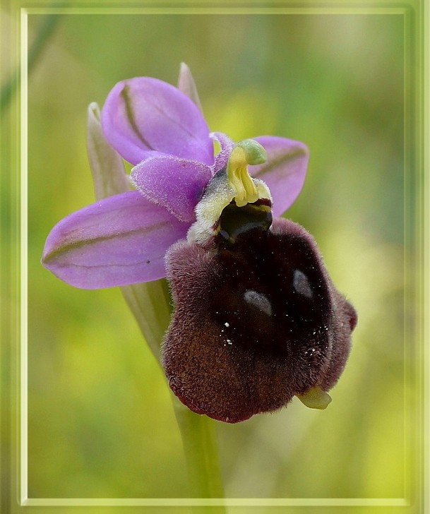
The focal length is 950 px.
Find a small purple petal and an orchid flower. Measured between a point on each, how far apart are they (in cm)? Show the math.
Small purple petal: pixel (113, 242), depth: about 6.6 cm
Orchid flower: pixel (212, 254), depth: about 6.4 cm
Gap in the image plane: about 0.7 cm
Depth gap = 6.6 - 6.4 = 0.2 cm
Distance = sqrt(gap in the image plane^2 + depth gap^2) = sqrt(0.7^2 + 0.2^2) = 0.7 cm
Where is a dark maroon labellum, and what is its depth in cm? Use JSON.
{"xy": [252, 322], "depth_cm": 6.1}
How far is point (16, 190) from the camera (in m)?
0.080
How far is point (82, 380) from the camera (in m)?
0.092
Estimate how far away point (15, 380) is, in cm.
7.9
